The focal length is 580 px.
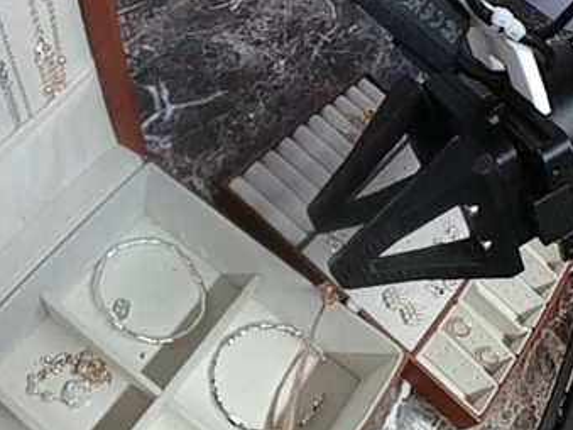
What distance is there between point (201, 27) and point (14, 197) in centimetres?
24.1

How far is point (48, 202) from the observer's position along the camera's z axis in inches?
10.65

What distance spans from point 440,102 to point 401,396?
0.19 metres

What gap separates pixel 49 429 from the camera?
27.3cm

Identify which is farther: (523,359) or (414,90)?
(523,359)

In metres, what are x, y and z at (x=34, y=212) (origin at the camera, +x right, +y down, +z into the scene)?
(-0.123, 0.000, 0.265)

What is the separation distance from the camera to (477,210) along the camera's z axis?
21.6 centimetres

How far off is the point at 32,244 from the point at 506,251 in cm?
21.2

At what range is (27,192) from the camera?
0.25m

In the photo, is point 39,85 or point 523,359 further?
point 523,359

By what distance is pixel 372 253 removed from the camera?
22.9 centimetres

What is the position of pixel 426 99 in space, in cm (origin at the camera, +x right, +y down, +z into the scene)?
(6.1, -5.0, 24.4)

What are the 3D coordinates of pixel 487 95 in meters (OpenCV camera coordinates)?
(0.078, -0.045, 0.213)

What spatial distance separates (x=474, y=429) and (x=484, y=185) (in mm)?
202

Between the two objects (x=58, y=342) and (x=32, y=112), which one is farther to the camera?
(x=58, y=342)

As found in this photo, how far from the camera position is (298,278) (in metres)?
0.29

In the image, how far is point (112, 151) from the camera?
0.30 m

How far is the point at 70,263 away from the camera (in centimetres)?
29.0

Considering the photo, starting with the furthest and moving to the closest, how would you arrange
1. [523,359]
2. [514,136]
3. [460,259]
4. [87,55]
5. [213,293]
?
[523,359] → [213,293] → [87,55] → [460,259] → [514,136]

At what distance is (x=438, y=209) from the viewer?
21.2 cm

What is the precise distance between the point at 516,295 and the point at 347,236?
0.13 meters

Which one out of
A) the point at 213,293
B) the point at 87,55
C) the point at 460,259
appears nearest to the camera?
the point at 460,259

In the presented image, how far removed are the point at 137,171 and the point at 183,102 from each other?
11.7 centimetres
